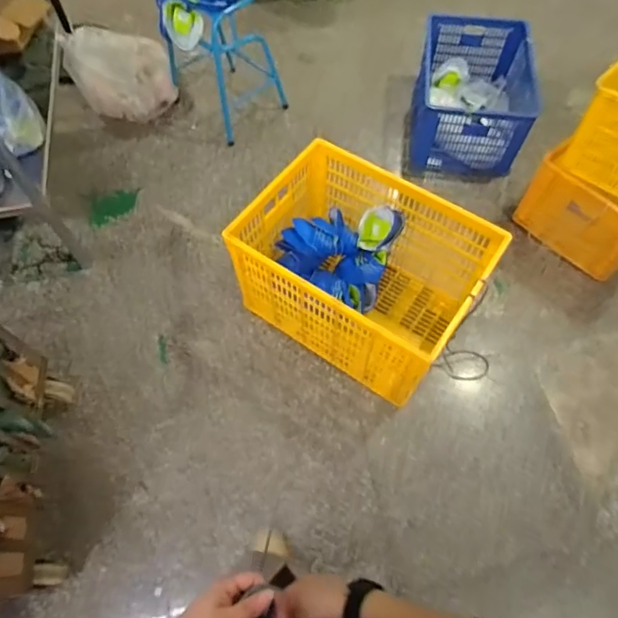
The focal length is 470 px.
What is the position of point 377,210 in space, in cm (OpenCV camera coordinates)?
(21.7, -31.2, 148.7)

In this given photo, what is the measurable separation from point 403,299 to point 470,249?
1.099 feet

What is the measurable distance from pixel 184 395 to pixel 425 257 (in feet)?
3.000

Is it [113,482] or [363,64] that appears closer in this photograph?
[113,482]

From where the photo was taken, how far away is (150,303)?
1657 mm

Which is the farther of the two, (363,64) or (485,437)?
(363,64)

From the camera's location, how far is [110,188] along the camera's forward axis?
193.0 cm

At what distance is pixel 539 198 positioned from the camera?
1.690m

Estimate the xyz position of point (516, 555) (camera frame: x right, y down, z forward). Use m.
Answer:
(0.567, 0.674, 1.277)

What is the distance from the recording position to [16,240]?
180.3cm

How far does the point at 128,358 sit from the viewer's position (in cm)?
155.2

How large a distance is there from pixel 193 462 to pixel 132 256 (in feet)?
2.681

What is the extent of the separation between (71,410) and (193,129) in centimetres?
131.9

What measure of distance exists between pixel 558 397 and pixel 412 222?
0.716 metres

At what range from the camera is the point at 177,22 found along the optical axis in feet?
5.674

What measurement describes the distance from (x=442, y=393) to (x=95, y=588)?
1.129 meters

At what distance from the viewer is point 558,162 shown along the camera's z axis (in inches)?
62.05

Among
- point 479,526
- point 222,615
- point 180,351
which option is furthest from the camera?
point 180,351

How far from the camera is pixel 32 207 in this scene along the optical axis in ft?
4.700

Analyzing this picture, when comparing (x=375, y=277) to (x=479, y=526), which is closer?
(x=479, y=526)

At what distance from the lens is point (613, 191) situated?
1521mm

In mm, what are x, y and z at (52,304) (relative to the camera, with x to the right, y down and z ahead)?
(-912, -17, 1662)

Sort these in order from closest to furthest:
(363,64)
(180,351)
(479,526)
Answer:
(479,526)
(180,351)
(363,64)
